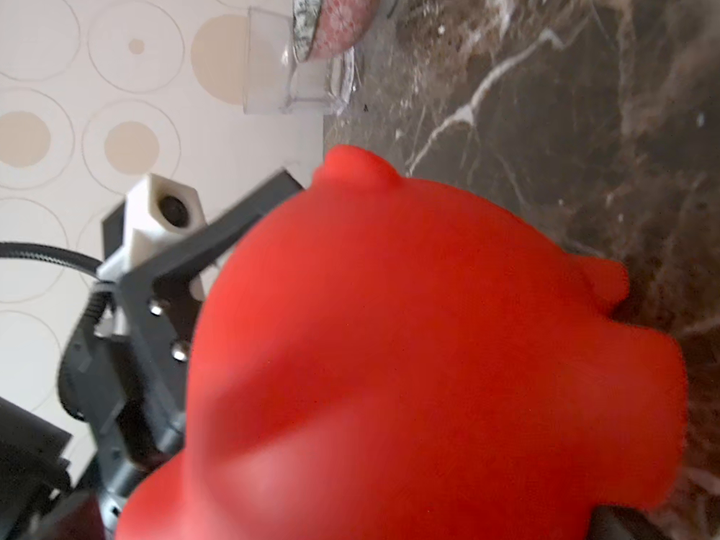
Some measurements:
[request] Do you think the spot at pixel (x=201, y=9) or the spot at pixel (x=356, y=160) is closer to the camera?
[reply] The spot at pixel (x=356, y=160), I think.
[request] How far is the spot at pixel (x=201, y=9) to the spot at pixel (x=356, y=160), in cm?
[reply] I'd say 56.1 cm.
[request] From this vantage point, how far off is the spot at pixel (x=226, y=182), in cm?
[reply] I'd estimate 56.6 cm.
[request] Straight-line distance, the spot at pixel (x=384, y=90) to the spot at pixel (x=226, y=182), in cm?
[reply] approx 29.4 cm
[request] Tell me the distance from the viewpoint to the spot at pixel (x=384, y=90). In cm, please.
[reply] The spot at pixel (x=384, y=90) sits about 33.1 cm away.
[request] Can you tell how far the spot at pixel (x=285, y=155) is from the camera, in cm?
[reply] It's 58.6 cm away.
